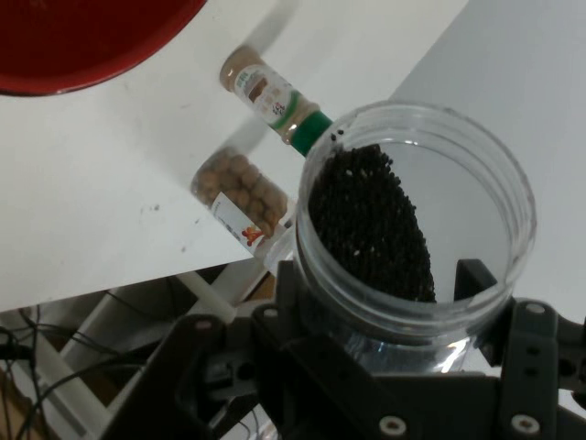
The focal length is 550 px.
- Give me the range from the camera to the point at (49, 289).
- 45.9 cm.
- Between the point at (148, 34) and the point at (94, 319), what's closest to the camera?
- The point at (148, 34).
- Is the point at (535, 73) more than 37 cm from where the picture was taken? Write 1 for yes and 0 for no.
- 1
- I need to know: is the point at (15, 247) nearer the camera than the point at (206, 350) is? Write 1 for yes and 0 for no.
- 0
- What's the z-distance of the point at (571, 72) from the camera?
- 87.9 cm.
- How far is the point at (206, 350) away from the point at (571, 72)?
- 91.6 cm.
